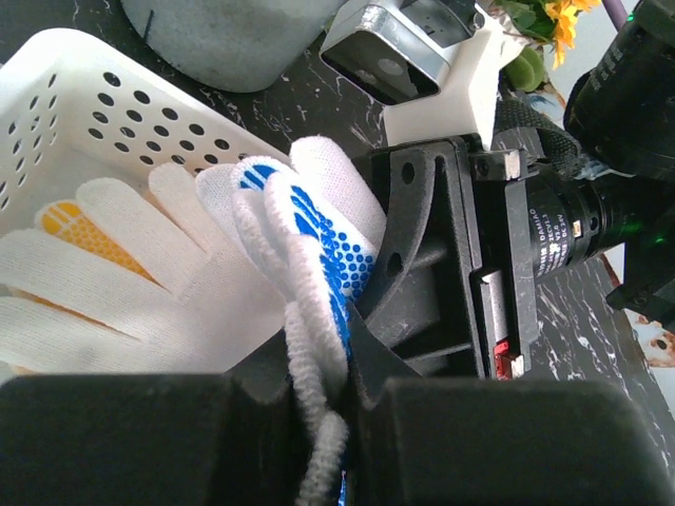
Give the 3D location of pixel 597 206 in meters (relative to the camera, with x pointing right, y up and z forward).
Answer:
(0.116, 0.022, 0.177)

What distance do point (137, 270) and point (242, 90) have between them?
0.185 meters

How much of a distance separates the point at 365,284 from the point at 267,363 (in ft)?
0.235

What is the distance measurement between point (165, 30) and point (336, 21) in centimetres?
17.8

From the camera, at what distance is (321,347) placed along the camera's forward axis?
9.3 cm

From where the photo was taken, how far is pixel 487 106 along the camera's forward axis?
14.6cm

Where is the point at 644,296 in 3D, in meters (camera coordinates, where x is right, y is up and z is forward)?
(0.144, -0.018, 0.187)

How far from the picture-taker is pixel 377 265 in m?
0.152

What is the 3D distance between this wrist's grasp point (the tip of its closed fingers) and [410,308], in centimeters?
3.2

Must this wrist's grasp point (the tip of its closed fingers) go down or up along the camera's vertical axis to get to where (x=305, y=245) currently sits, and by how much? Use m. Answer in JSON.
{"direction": "up", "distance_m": 0.022}

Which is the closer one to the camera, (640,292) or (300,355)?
(300,355)

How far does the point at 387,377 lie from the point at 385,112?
0.133 meters

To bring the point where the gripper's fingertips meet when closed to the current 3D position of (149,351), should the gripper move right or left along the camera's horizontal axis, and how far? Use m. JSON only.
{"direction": "left", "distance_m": 0.089}

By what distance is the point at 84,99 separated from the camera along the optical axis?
0.206 meters

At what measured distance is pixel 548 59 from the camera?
0.727 m

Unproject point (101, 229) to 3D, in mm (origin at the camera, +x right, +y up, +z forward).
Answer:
(-114, 14, 205)

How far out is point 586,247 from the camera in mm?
179

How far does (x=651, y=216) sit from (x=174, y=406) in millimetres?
230

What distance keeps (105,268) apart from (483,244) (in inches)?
6.86

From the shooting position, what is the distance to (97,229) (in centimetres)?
20.5

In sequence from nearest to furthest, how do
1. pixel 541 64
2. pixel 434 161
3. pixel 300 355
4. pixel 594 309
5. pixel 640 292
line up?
pixel 300 355 < pixel 434 161 < pixel 640 292 < pixel 594 309 < pixel 541 64

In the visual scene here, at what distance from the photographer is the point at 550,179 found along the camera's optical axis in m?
0.174

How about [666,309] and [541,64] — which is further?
[541,64]

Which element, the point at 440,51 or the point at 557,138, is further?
the point at 557,138

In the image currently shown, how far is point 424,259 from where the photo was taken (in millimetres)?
146

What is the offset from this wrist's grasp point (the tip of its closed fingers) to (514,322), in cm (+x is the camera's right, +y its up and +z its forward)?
(6.9, -0.6, 0.3)

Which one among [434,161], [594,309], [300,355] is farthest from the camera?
[594,309]
